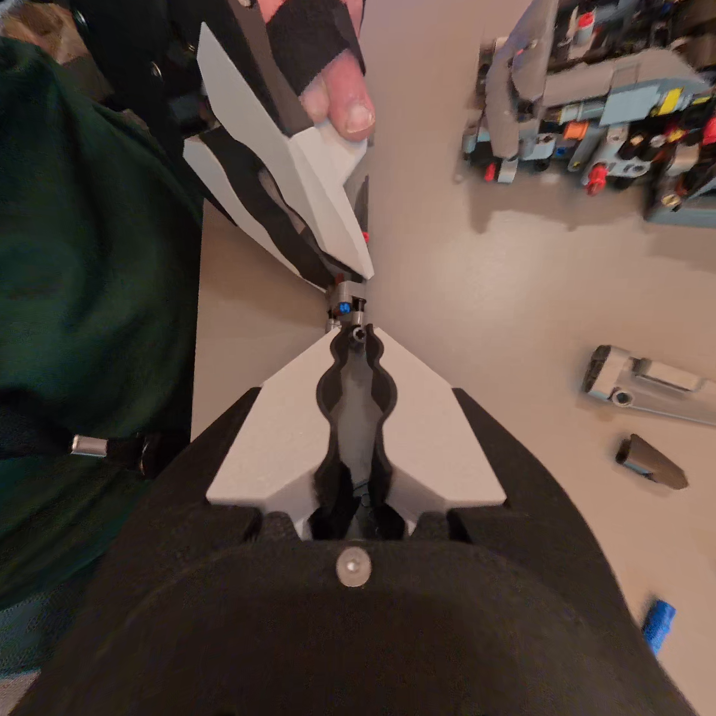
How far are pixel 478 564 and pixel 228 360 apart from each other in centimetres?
16.6

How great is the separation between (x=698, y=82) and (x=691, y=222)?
0.06m

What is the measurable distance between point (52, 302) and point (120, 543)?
0.12 metres

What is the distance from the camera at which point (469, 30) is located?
0.659 ft

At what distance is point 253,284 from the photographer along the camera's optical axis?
0.19m

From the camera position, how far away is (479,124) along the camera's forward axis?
0.16 meters

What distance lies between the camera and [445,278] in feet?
0.55

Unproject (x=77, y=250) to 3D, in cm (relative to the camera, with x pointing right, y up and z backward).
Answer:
(-12.8, 4.9, -13.6)

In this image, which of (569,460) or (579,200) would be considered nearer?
(569,460)

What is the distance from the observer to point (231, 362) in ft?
0.59

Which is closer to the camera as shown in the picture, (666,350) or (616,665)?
(616,665)

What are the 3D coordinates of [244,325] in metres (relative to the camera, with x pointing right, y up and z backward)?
(-0.070, 0.021, -0.184)

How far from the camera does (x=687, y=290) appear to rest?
5.64 inches

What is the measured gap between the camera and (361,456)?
15.4 cm

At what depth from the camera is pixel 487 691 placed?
0.04 metres

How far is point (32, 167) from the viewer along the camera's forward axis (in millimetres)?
131

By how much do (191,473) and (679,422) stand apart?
0.19 m

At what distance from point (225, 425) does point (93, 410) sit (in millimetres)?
109

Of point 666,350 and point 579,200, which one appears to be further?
point 579,200

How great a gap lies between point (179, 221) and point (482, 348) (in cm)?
20.2

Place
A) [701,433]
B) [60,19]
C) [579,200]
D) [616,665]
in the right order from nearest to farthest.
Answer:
[616,665] < [701,433] < [579,200] < [60,19]

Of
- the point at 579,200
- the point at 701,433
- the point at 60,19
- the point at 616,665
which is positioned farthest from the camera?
the point at 60,19

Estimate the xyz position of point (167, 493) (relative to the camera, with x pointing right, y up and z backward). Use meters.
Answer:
(-0.041, -0.029, -0.064)
